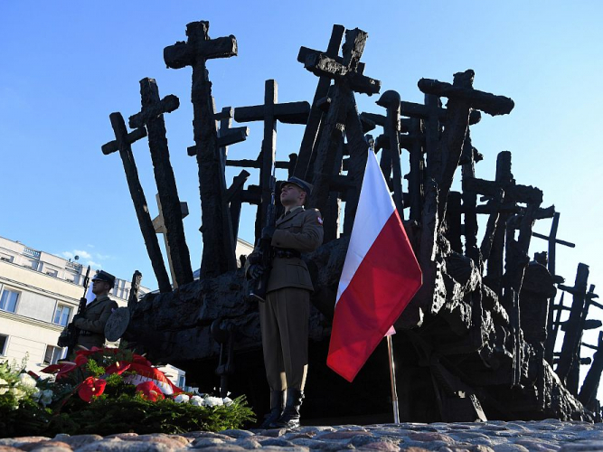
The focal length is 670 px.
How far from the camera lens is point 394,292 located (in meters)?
6.09

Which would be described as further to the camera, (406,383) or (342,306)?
(406,383)

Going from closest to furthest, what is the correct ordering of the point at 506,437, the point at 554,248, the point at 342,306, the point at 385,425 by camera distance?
the point at 506,437 < the point at 385,425 < the point at 342,306 < the point at 554,248

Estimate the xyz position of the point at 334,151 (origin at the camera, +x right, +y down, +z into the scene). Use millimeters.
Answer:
(416, -928, 8358)

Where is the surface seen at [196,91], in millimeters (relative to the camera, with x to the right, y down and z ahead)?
(-1396, -1788, 8950)

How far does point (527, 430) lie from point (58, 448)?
310cm

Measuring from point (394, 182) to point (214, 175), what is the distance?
7.86 ft

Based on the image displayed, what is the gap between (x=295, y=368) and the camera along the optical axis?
5.24 m

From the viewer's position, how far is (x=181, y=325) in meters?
8.51

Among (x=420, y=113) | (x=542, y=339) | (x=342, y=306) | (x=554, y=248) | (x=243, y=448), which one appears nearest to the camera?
(x=243, y=448)

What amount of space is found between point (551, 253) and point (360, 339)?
36.4 feet

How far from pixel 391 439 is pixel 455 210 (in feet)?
24.7

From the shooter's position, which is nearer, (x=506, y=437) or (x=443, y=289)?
(x=506, y=437)

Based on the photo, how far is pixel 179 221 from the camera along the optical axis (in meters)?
9.33

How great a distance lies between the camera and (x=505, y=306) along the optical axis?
10.6 m

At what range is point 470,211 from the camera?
10663 millimetres

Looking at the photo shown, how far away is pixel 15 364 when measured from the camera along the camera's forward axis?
14.5ft

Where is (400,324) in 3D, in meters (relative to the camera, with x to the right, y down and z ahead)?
(0.98, 0.97, 6.66)

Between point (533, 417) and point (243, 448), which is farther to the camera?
point (533, 417)

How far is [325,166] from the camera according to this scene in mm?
8335

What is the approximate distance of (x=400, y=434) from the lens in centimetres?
381

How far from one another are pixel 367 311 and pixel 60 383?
2.73 meters

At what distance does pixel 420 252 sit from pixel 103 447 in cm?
460
